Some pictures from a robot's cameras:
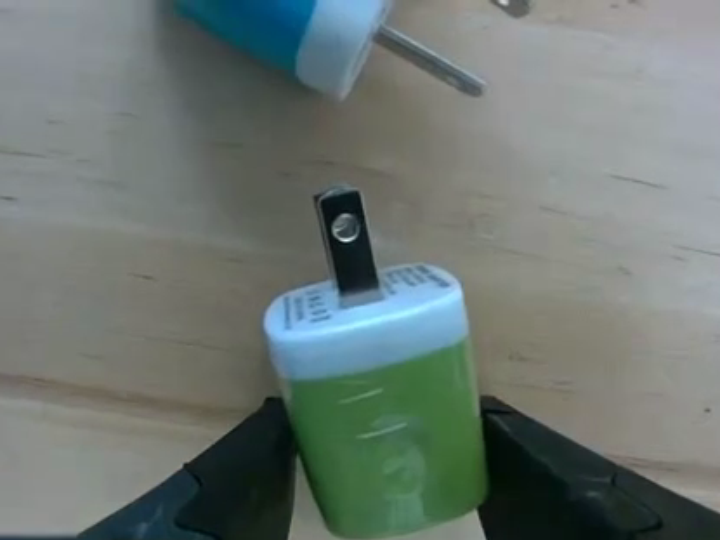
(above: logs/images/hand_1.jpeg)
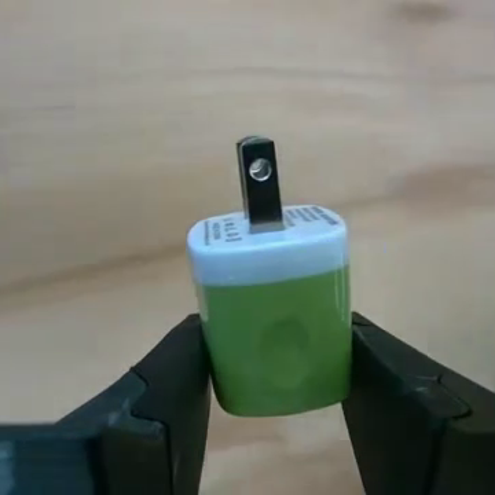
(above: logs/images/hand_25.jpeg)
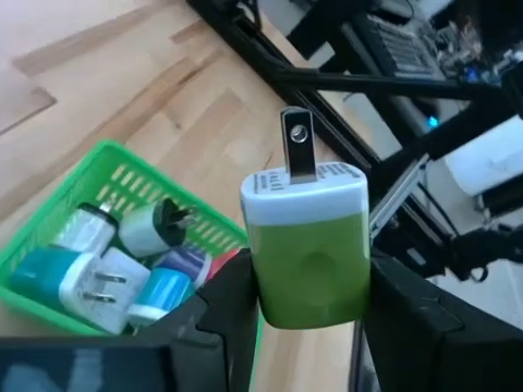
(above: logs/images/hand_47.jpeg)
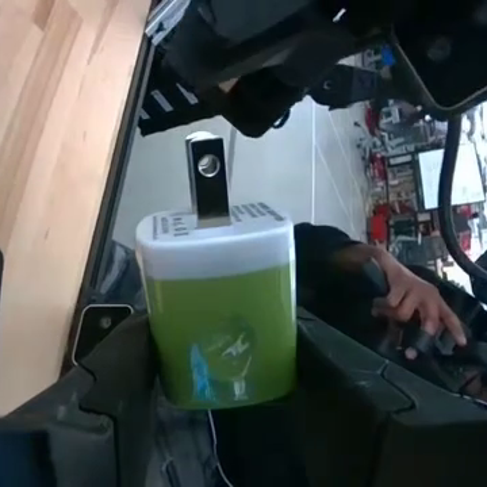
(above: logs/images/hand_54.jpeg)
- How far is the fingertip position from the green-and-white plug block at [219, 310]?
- 1.3 inches
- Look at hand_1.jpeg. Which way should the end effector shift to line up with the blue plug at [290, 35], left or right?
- Left
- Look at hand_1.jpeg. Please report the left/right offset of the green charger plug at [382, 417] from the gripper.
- 0.1 inches left
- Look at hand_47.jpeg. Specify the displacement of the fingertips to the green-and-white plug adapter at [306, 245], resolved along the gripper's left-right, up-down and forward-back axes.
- 0.1 inches left, then 0.7 inches up, then 1.0 inches back
